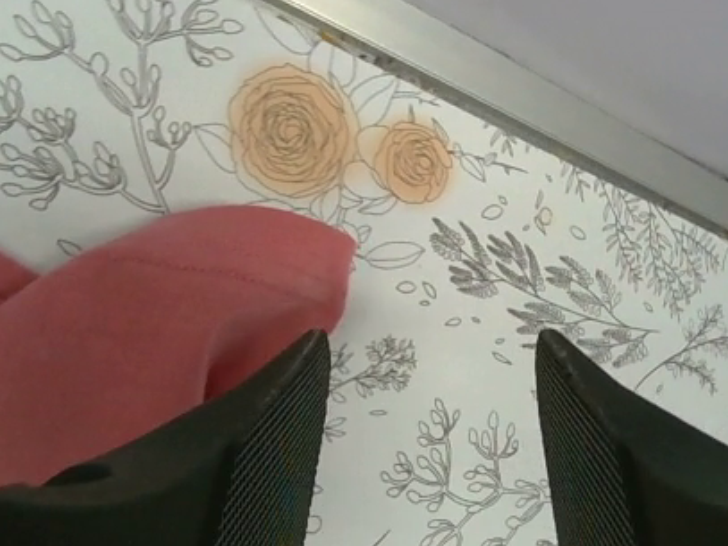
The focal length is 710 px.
<question>How far is the surface at (342, 407) beyond the surface at (9, 176) as seen from the camera?</question>
<answer>Just about 3.8cm.</answer>
<question>How far does the surface at (274, 142) lie from the point of view of this shot?</question>
<answer>20.7cm, roughly.</answer>
<question>What is the distance between the camera and the surface at (514, 219)?</question>
<answer>24.4cm.</answer>
<question>I need the actual distance from the surface at (514, 219) to the surface at (154, 67), not the on-screen one.</question>
<answer>Around 12.6cm, point to point.</answer>
